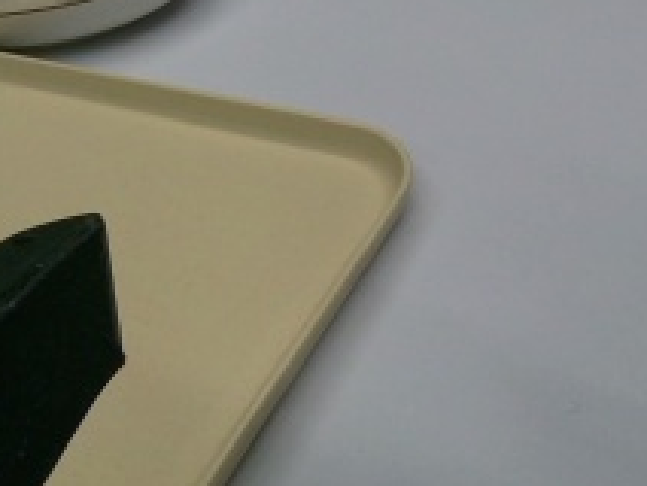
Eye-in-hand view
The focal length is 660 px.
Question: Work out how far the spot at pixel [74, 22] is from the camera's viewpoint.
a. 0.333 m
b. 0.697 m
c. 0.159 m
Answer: a.

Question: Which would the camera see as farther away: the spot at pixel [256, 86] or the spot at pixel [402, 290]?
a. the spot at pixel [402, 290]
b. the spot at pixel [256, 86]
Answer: b.

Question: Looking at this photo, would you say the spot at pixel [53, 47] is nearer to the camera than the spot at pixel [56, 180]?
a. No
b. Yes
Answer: a.

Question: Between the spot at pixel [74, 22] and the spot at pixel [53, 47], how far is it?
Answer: 0.026 m.

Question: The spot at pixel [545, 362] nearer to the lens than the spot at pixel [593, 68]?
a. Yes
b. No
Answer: a.

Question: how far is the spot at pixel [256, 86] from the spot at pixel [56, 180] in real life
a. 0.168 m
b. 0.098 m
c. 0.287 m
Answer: b.

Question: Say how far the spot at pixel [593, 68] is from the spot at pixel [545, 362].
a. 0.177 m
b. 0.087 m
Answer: a.

